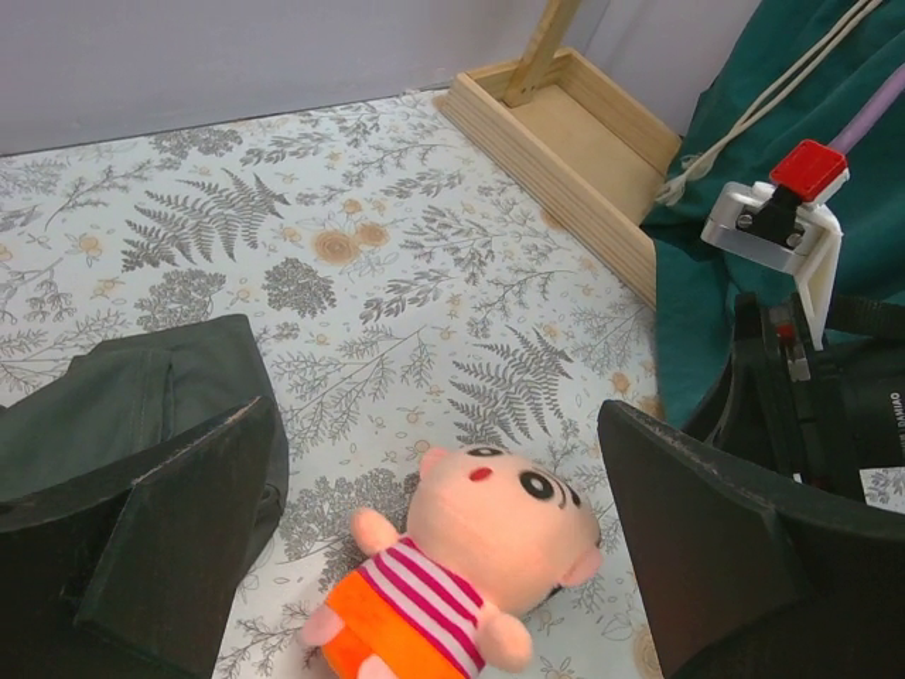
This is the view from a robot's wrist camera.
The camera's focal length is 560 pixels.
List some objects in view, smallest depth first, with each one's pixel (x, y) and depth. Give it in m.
plush doll: [491, 534]; 0.302 m
dark green cloth: [130, 395]; 0.356 m
teal fabric: [699, 285]; 0.542 m
white rope: [695, 167]; 0.565 m
wooden tray: [593, 156]; 0.711 m

